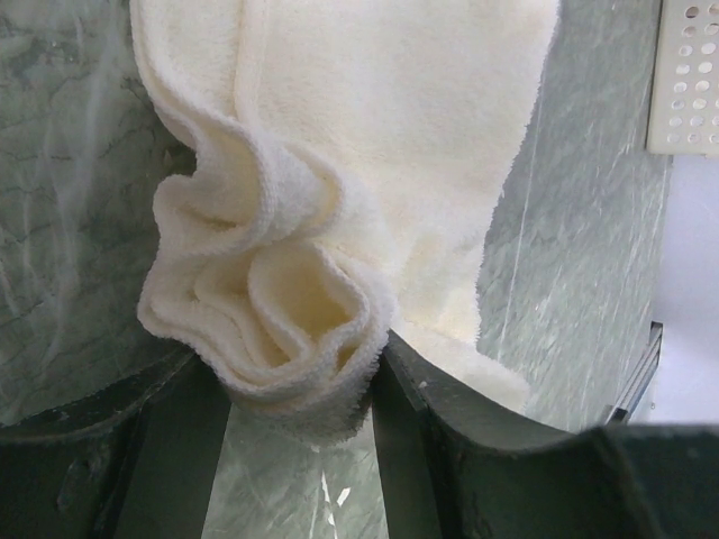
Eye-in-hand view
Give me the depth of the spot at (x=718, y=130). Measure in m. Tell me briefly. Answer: Looks like 0.447 m.
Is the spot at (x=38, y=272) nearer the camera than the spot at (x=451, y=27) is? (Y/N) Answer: Y
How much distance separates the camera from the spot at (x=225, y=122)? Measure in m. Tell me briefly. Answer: About 0.111 m.
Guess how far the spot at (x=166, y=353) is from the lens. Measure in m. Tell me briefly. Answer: Maybe 0.134 m.
